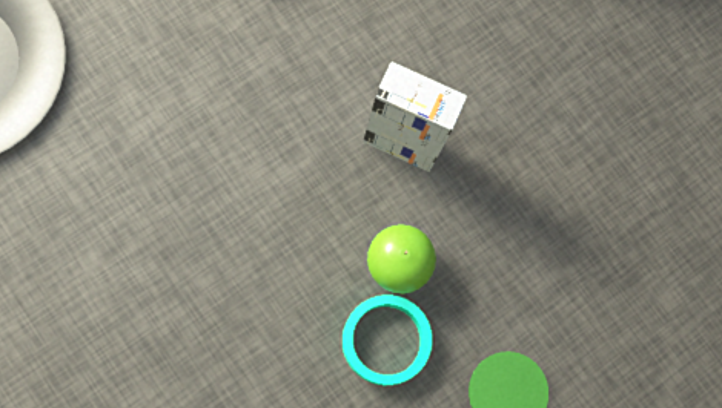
[request] Measure the straight-line distance from the box at 412,117 to the coaster at 509,391. Roughly is fine. Don't use digits.
[reply] Thirty-three centimetres.
[request] Tell me the distance from the viewpoint to the box at 412,117. Roughly is fine. Don't use digits.
[reply] One hundred eleven centimetres.
[request] Could you estimate how far the coaster at 509,391 is from the camera? Roughly is fine. Don't use digits.
[reply] One hundred twenty-one centimetres.
[request] Depth estimate for the point at 478,198, please. Roughly is fine. Don't use digits.
[reply] One hundred twenty-six centimetres.
[request] What is the distance between the camera and the point at 381,327? Roughly is fine. Don't use digits.
[reply] One hundred twenty-two centimetres.
[request] Can you estimate how far the point at 478,198 is from the point at 42,95? Roughly is fine. Don't use digits.
[reply] Fifty centimetres.
